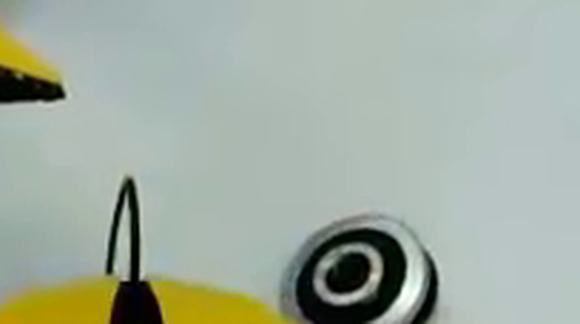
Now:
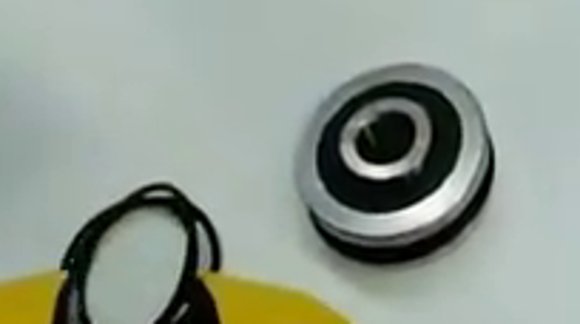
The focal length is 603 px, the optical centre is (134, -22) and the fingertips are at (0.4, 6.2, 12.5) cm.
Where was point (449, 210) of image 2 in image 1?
out of view
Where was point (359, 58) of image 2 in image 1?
[334, 205]
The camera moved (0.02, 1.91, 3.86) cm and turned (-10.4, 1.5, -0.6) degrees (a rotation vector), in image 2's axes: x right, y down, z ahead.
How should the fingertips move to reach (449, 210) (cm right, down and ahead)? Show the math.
In image 1: out of view, so can't triangulate
Estimated depth ≈ 9.8 cm
Right of the camera ≈ 6.0 cm
Down from the camera ≈ 4.4 cm
From the fingertips = (right, down, depth) - fingertips = (6.0, 4.4, 9.8) - (0.4, 6.2, 12.5) = (5.6, -1.8, -2.7) cm
If I closed now, would that point be between the fingertips? no
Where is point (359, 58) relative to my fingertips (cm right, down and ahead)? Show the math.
In image 1: (334, 205)
Lens distortion: too large to triangulate
Estimated depth ≈ 15.6 cm
Right of the camera ≈ 6.2 cm
Down from the camera ≈ 2.2 cm
From the fingertips = (right, down, depth) - fingertips = (6.2, 2.2, 15.6) - (0.4, 6.2, 12.5) = (5.8, -4.0, 3.1) cm
If I closed now, would that point be between the fingertips? no
